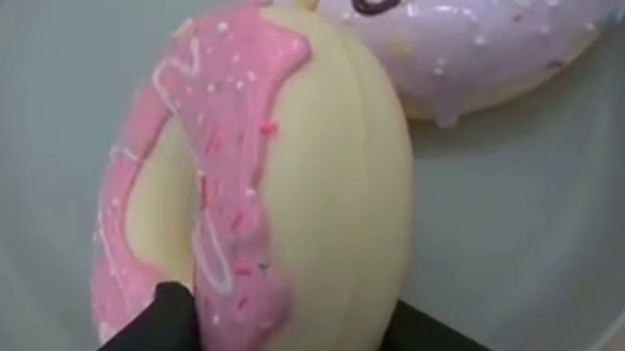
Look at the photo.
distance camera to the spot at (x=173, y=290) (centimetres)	10
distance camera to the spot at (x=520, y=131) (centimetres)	14
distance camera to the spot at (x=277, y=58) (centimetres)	9
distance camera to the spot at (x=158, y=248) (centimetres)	11
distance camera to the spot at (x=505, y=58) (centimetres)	12
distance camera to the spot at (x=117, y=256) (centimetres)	11
